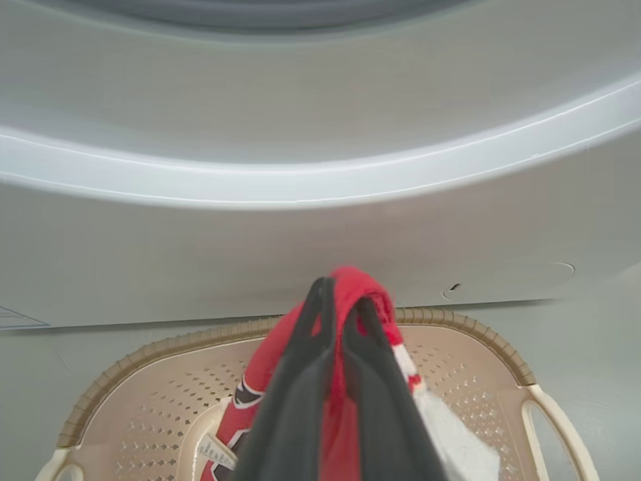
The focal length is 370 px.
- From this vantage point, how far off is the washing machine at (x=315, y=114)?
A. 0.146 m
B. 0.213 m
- A. 0.146 m
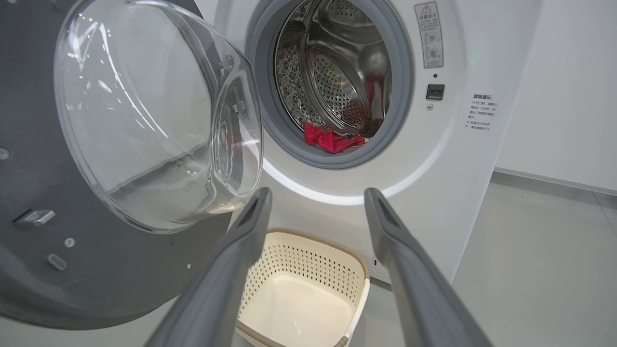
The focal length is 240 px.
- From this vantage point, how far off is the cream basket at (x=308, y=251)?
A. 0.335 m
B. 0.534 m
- B. 0.534 m
